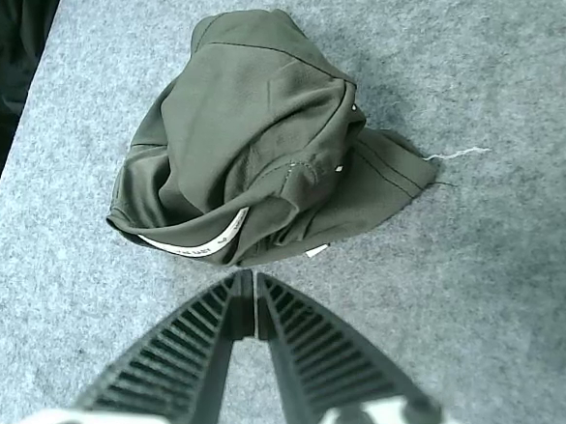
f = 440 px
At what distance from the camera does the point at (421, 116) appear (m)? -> Around 0.245 m.
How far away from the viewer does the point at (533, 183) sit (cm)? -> Close to 21.5 cm.
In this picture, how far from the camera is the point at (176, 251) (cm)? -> That's 23.9 cm.
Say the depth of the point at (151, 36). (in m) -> The point at (151, 36) sits about 0.355 m away.
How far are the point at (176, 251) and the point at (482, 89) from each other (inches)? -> Looks like 7.3 in.
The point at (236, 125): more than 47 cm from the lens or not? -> No.
